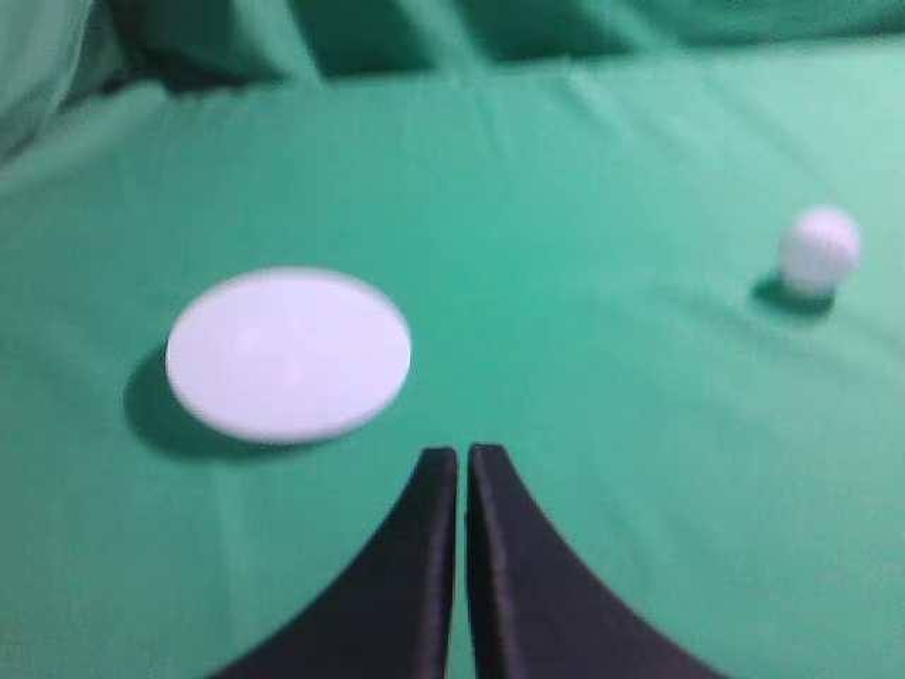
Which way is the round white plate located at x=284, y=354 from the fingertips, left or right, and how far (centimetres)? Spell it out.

Left: nine centimetres.

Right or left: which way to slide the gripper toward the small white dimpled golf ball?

Right.

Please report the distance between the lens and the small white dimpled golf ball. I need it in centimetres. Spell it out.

Thirty-eight centimetres.

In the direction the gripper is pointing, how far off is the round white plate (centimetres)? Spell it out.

Twenty-two centimetres.

